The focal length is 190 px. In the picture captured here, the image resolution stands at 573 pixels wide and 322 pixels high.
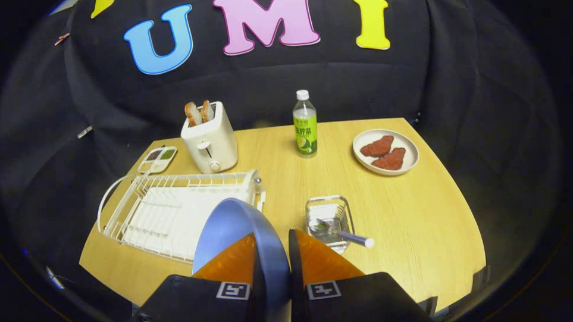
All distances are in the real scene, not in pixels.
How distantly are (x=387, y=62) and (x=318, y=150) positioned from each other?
1.724ft

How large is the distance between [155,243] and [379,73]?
983mm

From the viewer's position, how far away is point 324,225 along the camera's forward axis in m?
0.36

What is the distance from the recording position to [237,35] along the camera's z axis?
507mm

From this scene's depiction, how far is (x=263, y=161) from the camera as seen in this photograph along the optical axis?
0.57m

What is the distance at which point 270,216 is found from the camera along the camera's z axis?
41.6 centimetres

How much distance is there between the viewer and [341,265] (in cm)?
9.0

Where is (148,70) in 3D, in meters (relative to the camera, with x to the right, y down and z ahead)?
(-0.544, -0.405, 0.542)

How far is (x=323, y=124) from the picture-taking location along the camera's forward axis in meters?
0.69

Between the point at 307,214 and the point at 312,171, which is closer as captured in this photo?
the point at 307,214

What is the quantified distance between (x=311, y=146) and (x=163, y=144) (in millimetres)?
645

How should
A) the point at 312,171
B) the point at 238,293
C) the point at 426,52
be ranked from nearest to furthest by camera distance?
1. the point at 238,293
2. the point at 312,171
3. the point at 426,52

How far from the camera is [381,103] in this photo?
2.442 ft

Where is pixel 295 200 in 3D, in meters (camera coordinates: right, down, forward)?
(0.021, 0.105, 0.444)

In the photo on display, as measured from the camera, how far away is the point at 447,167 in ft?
2.46

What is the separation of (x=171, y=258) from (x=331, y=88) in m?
0.80

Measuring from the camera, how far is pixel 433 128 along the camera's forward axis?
0.77 m

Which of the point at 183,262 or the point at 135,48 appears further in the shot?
the point at 135,48

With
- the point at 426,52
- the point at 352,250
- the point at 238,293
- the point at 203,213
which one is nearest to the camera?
the point at 238,293

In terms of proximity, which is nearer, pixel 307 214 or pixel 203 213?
pixel 307 214

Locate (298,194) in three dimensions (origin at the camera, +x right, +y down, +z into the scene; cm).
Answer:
(3.0, 9.3, 45.6)

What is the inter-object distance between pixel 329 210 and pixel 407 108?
2.433ft

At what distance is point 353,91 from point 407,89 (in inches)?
11.36
